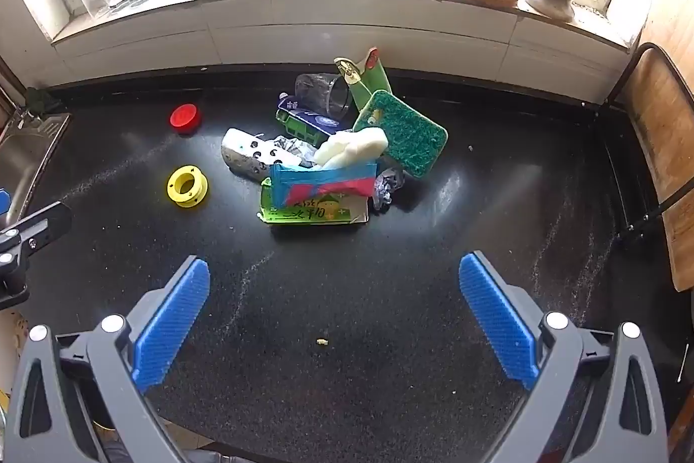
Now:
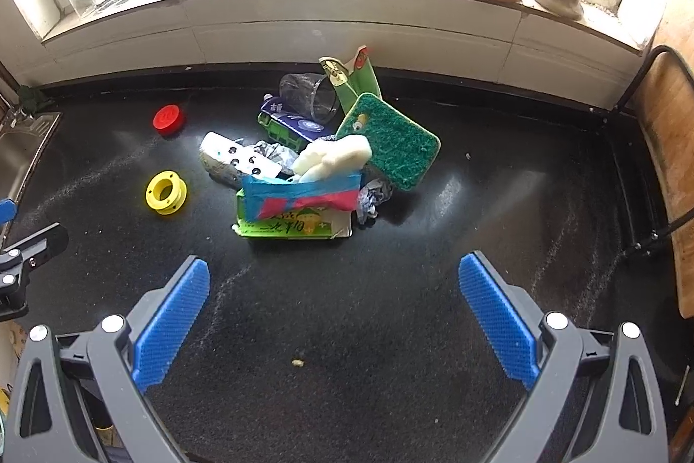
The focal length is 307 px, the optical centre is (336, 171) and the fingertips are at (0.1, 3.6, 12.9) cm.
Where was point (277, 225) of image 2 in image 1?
[300, 212]
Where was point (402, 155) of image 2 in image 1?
[414, 146]
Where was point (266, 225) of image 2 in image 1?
[289, 212]
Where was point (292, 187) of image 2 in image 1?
[317, 174]
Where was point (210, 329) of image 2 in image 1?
[235, 314]
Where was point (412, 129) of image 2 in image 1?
[422, 122]
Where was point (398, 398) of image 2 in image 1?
[417, 372]
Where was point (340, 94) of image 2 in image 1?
[354, 91]
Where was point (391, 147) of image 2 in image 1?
[404, 138]
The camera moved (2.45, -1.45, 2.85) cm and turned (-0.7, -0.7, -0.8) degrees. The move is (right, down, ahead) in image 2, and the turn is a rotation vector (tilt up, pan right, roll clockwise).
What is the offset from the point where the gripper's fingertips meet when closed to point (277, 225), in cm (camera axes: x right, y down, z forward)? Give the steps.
Match in image 1: (300, 212)
Lens distortion: small
Without the rotation = (300, 212) rotated by (0.7, 0.7, 0.8) degrees = (303, 208)
Disparity in x = 303 - 277 = 26 px
Pixels from centre = 303 - 336 = -33 px
Depth = (focal length × move right - pixels from centre × move ahead) / disparity = (307 × 2.45 - (-33) × 2.85) / 26 = (752.15 - (-94.05)) / 26 = 846.2 / 26 = 32.5 cm
Right of the camera = (x - centre x) × depth / focal length = (277 - 336) × 32.5 / 307 = -6.2 cm
Down from the camera = (y - centre y) × depth / focal length = (225 - 171) × 32.5 / 307 = 5.7 cm
Offset = (right, down, depth) - fingertips = (-6.2, 5.7, 32.5) - (0.1, 3.6, 12.9) = (-6.3, 2.1, 19.6) cm
If I closed now, would that point be between the fingertips? no
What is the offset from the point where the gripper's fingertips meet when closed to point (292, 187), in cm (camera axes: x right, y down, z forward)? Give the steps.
Match in image 1: (317, 174)
Lens distortion: small
Without the rotation = (317, 174) rotated by (0.7, 0.7, 0.8) degrees = (321, 170)
Disparity in x = 321 - 292 = 29 px
Pixels from centre = 321 - 336 = -15 px
Depth = (focal length × move right - pixels from centre × move ahead) / disparity = (307 × 2.45 - (-15) × 2.85) / 29 = (752.15 - (-42.75)) / 29 = 794.9 / 29 = 27.4 cm
Right of the camera = (x - centre x) × depth / focal length = (292 - 336) × 27.4 / 307 = -3.9 cm
Down from the camera = (y - centre y) × depth / focal length = (187 - 171) × 27.4 / 307 = 1.4 cm
Offset = (right, down, depth) - fingertips = (-3.9, 1.4, 27.4) - (0.1, 3.6, 12.9) = (-4.0, -2.2, 14.5) cm
If I closed now, would that point be between the fingertips? no
